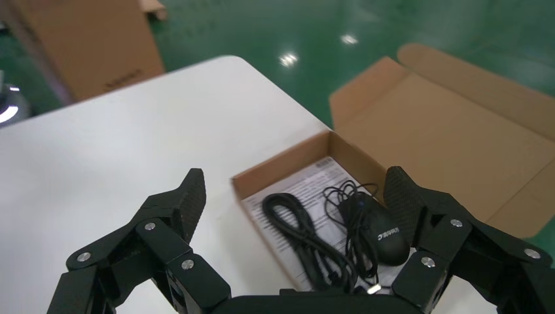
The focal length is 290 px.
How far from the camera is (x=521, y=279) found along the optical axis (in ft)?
0.265

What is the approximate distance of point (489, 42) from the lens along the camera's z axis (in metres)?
1.915

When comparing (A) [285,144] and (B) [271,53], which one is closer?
(A) [285,144]

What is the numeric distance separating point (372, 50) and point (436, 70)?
5.665ft

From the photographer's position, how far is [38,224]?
0.418m

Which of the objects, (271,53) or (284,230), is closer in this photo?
(284,230)

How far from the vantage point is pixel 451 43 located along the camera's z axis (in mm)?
1952

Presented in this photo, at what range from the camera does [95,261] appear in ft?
0.277

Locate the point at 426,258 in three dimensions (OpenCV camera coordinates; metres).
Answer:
(0.041, 0.028, 0.080)

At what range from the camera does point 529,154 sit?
0.301 meters

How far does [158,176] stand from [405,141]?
1.208 ft

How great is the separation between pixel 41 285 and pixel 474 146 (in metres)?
0.556

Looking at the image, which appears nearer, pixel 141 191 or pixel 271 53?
pixel 141 191

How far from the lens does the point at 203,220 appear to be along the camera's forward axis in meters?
0.391

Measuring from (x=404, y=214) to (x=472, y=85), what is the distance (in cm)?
32.5

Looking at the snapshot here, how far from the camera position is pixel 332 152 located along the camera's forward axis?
1.392 feet

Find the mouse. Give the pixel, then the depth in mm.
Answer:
(379, 233), 309 mm

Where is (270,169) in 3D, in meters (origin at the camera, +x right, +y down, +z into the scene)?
(-0.012, 0.013, 0.393)
